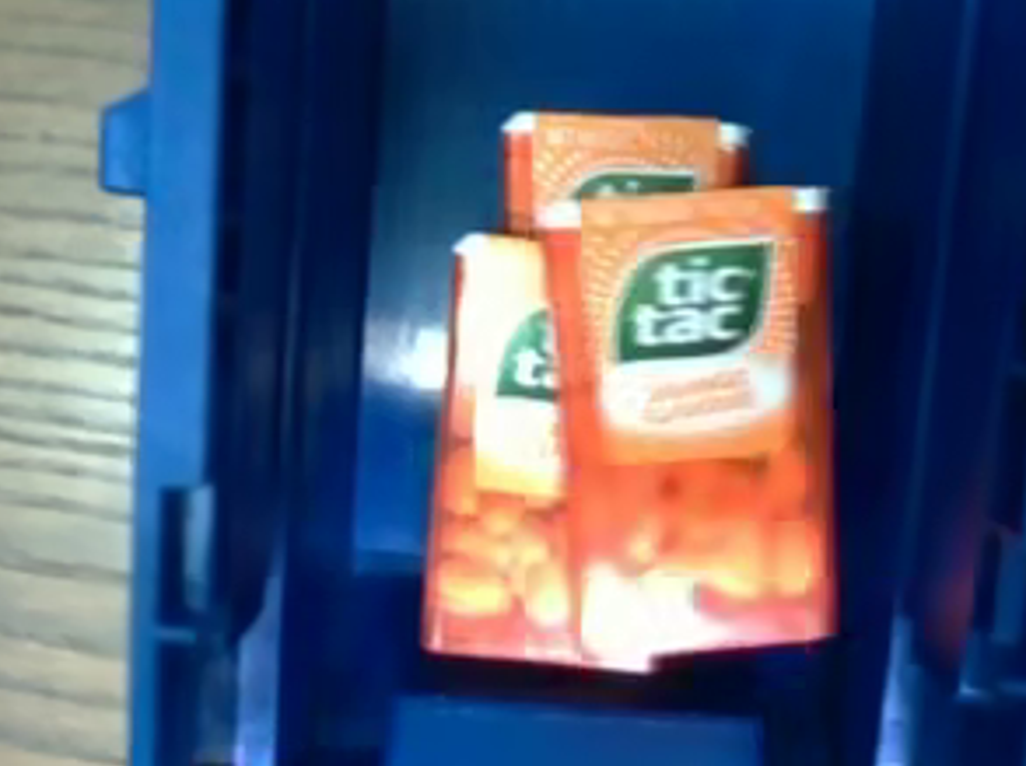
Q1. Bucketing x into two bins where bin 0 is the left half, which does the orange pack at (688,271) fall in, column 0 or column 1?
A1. column 1

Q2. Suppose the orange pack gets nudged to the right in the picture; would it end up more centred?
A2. no

